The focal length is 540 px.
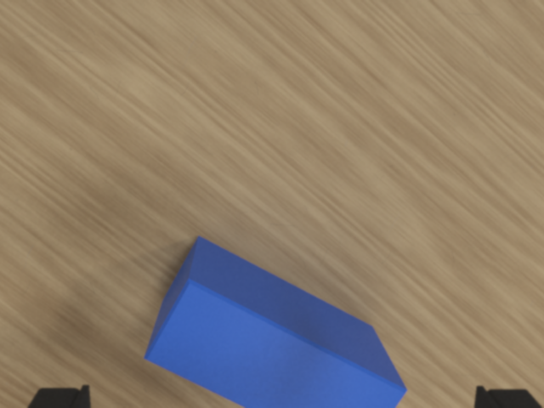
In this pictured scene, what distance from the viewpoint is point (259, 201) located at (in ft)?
1.014

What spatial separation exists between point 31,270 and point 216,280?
12.5 centimetres

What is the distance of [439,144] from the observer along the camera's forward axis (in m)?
0.308

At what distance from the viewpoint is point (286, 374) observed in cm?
25.6

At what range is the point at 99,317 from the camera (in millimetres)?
319

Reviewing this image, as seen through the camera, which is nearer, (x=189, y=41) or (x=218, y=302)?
(x=218, y=302)

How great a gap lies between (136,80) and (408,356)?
0.230 meters

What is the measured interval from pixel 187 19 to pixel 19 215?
145 mm

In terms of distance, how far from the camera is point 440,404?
0.347 m

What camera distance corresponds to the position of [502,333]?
33.8 cm

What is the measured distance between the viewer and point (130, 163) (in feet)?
0.983

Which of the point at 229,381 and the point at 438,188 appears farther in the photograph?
the point at 438,188

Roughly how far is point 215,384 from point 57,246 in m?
0.127

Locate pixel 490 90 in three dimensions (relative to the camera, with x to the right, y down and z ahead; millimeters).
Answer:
(119, -62, 303)

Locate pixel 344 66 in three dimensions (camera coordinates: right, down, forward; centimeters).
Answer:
(3.9, -7.4, 29.5)

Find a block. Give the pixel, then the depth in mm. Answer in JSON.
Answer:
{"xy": [267, 339], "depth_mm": 251}

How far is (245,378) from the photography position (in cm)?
25.5

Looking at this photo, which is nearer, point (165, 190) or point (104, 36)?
point (104, 36)
